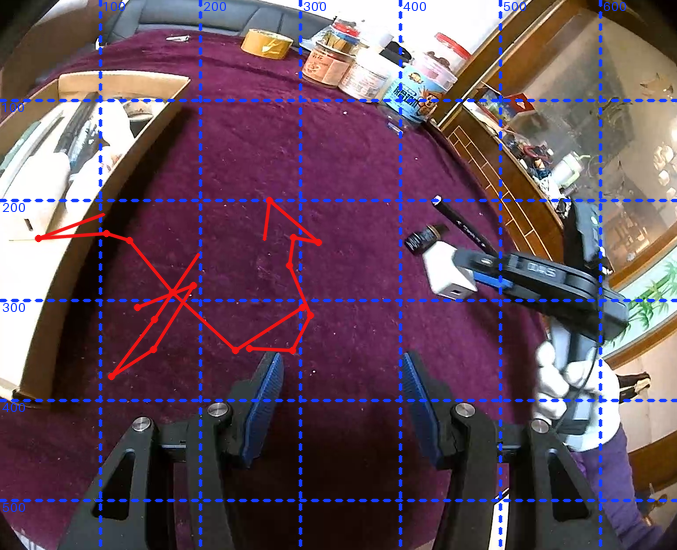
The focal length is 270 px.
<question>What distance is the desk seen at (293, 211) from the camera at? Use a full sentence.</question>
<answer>Measured from the camera, the desk seen at (293, 211) is 0.210 m away.</answer>
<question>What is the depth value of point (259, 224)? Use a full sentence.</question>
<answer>Point (259, 224) sits 0.187 m from the camera.</answer>
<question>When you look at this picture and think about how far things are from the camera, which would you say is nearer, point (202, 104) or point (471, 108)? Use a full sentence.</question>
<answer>Between point (202, 104) and point (471, 108), the one more in the foreground is point (202, 104).</answer>
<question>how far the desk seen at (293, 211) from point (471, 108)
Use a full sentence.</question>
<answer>In the real scene, the desk seen at (293, 211) and point (471, 108) are separated by 1.446 m, point to point.</answer>
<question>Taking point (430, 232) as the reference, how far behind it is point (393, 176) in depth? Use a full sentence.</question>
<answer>Seen from the camera, point (393, 176) lies further off than point (430, 232) by about 0.072 m.</answer>
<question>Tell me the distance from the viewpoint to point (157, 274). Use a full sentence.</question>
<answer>Looking through the camera, point (157, 274) is about 0.132 m away.</answer>
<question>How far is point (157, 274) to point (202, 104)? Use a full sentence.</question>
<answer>The straight-line distance between point (157, 274) and point (202, 104) is 0.226 m.</answer>
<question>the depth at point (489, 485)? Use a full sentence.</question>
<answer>Point (489, 485) lies at roughly 0.042 m from the camera.</answer>
